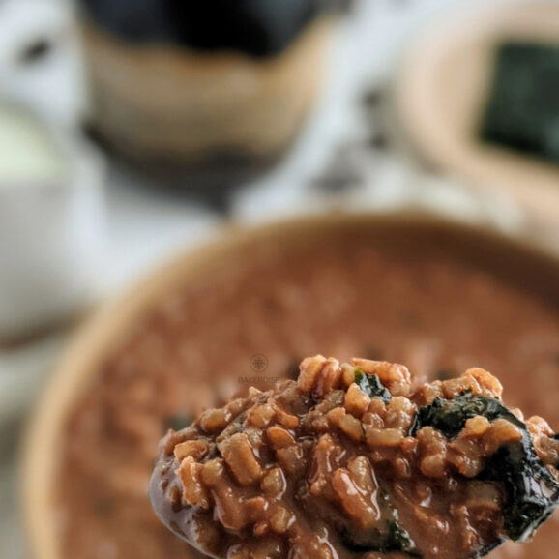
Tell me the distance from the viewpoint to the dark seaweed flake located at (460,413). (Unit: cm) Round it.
32

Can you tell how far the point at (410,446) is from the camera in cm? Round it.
32

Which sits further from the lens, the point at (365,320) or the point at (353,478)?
point at (365,320)

